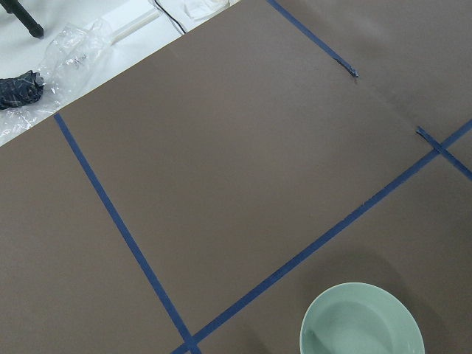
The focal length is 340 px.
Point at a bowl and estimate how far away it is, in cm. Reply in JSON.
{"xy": [355, 318], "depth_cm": 38.4}
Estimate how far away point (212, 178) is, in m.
0.47
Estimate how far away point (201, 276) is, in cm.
41.8
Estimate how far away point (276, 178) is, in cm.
45.8
